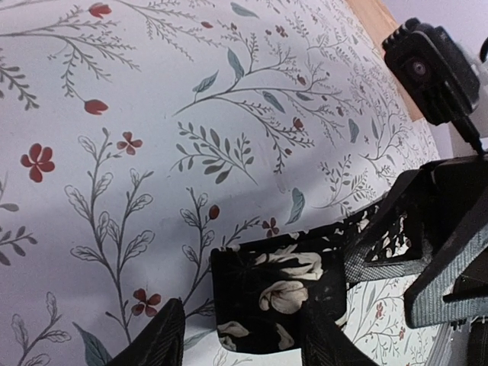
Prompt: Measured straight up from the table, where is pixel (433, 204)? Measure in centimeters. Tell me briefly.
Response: Relative to the table, the height of pixel (433, 204) is 7.8 cm.

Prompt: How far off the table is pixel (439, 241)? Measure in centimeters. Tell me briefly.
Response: Pixel (439, 241) is 7.6 cm above the table.

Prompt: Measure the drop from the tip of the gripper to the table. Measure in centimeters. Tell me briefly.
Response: To bring its tips level with the table, the hand must descend 3.2 cm.

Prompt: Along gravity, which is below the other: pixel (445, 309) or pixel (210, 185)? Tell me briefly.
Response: The one that's lower is pixel (210, 185).

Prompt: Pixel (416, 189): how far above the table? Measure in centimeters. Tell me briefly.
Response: Pixel (416, 189) is 7.3 cm above the table.

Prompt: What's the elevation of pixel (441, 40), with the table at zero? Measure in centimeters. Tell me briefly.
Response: Measured up from the table, pixel (441, 40) is at 12.1 cm.

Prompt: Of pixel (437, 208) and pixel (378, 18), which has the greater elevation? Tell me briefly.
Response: Of pixel (437, 208) and pixel (378, 18), pixel (437, 208) is higher.

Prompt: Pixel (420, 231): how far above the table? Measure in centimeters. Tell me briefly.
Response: Relative to the table, the height of pixel (420, 231) is 6.9 cm.

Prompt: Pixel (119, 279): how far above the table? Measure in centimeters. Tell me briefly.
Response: Relative to the table, the height of pixel (119, 279) is 0.0 cm.

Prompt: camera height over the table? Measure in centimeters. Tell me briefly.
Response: The camera is 11.9 cm above the table.

